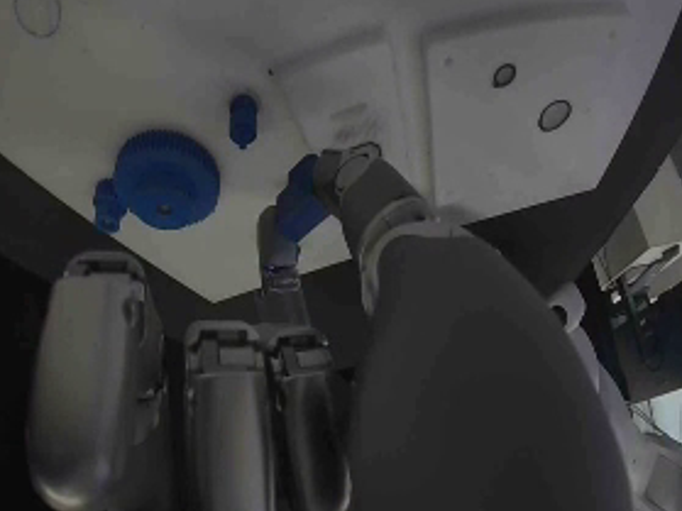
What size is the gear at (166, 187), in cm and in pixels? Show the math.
Physical span: about 4.9 cm
Edge pixels: (166, 130), (166, 231)
Span in the image = 231 - 130 = 101 px
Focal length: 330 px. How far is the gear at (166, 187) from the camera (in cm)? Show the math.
Distance from the camera = focal length * physical span / span in the image = 330 * 4.9 / 101 = 16.0 cm
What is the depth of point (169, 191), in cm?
15.4
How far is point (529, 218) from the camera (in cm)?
28.1
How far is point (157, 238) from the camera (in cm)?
21.4
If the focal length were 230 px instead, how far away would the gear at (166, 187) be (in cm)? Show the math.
Distance from the camera = focal length * physical span / span in the image = 230 * 4.9 / 101 = 11.2 cm
